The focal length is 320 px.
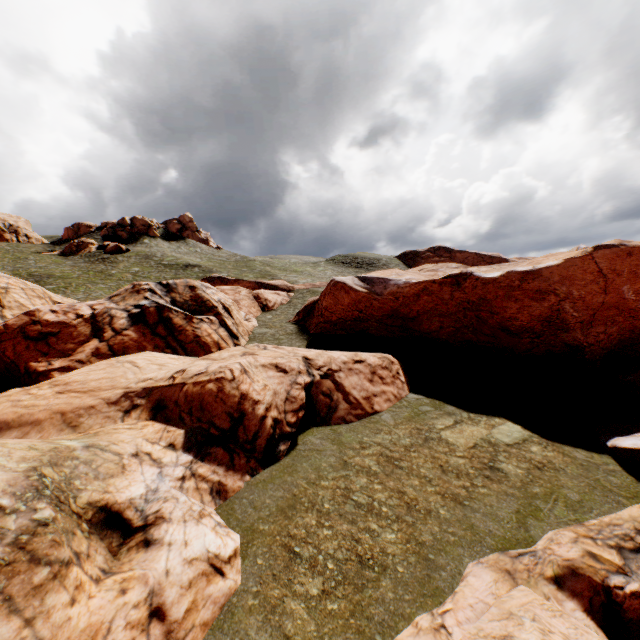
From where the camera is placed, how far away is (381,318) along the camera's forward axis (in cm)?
2909

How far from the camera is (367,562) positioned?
9992 millimetres

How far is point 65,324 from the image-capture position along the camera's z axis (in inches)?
804

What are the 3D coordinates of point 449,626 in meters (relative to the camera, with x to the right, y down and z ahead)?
(3.22, 7.62, 7.96)

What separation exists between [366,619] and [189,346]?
62.8 ft

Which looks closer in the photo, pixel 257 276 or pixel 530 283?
pixel 530 283

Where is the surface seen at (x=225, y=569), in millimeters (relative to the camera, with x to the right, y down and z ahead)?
(-2739, 7230, 9273)

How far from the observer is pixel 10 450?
835cm

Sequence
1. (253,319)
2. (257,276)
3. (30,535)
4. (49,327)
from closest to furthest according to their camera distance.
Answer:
(30,535), (49,327), (253,319), (257,276)

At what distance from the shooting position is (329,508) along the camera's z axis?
11.8 m

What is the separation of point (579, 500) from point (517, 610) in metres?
7.56

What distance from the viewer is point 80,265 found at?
176ft

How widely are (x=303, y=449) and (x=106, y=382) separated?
1045cm

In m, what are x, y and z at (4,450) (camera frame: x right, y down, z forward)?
(-8.15, 3.37, 8.27)

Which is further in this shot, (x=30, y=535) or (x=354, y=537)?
(x=354, y=537)

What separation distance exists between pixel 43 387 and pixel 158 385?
20.3ft

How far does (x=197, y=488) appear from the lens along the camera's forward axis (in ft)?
36.9

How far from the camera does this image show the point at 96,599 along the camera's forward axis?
724 centimetres

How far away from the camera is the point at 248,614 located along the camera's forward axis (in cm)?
848

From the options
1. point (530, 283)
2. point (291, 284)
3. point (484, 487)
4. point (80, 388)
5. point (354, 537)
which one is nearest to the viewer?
point (354, 537)

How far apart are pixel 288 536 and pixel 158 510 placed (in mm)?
4209

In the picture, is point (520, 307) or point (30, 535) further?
point (520, 307)

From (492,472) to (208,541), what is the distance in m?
11.7
